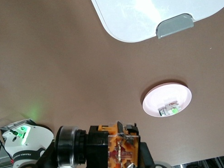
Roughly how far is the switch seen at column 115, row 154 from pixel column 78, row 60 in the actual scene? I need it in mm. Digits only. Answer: 436
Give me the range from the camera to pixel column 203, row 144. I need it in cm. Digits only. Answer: 96.5
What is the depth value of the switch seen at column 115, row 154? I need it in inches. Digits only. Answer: 5.2
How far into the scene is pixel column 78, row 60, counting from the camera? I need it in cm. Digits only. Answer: 53.7
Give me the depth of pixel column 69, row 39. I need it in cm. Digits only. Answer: 48.9
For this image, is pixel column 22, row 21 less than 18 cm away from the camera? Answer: no
